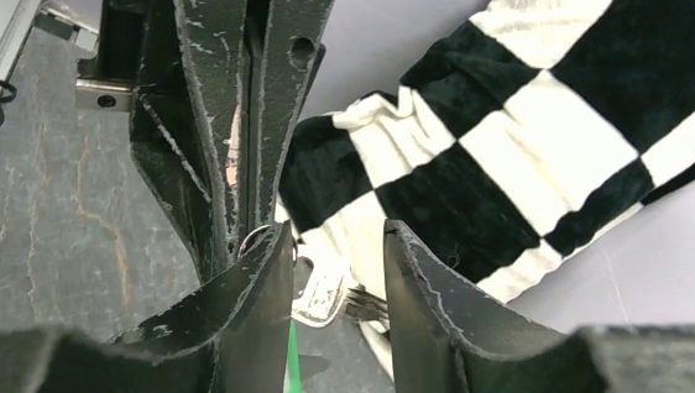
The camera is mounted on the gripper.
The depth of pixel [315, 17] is 15.0 cm.
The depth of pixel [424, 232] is 63.2 cm.
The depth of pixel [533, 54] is 59.0 cm.
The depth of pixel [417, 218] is 63.2 cm.
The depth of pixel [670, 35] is 54.9 cm.
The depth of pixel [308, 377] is 63.4 cm.
